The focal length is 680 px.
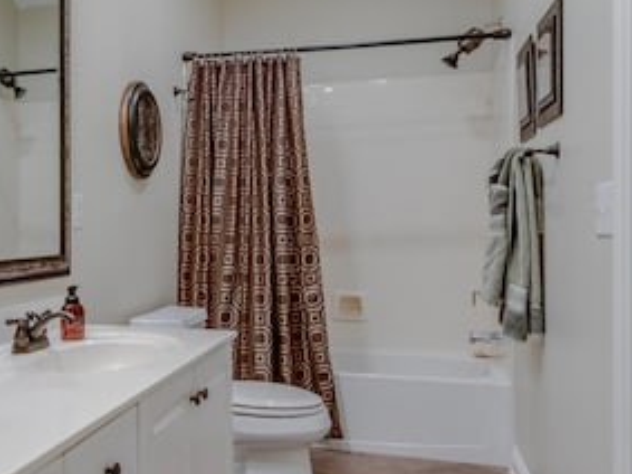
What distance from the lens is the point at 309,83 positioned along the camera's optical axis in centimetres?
390

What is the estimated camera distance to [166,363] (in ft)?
5.22

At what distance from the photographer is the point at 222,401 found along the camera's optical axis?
1972 mm

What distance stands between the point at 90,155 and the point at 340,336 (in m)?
2.02

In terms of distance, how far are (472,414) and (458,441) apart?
0.46 feet

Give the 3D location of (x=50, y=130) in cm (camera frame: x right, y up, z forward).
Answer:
(-82, 33, 198)

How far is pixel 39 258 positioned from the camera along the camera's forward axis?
6.25ft

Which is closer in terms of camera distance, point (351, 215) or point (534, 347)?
point (534, 347)

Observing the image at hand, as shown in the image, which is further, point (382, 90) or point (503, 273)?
point (382, 90)

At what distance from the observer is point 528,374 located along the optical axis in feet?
9.42

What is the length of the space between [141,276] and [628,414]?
1.81 m

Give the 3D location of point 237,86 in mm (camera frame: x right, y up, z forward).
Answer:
(-375, 700, 3129)

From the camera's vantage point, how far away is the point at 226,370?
2.01 metres

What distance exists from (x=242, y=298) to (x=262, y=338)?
20cm

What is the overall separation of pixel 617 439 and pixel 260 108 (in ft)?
6.68

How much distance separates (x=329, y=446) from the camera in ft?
11.2

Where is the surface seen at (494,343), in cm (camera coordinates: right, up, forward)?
(83, -52, 360)

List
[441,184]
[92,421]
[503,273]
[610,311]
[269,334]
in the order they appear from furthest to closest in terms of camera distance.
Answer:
[441,184] → [269,334] → [503,273] → [610,311] → [92,421]

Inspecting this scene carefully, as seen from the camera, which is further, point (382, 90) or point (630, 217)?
point (382, 90)

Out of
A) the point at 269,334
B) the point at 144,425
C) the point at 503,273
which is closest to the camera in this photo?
the point at 144,425

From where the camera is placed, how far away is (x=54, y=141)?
6.58 ft

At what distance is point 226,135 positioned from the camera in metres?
3.12

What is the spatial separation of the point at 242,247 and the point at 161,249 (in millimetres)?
378
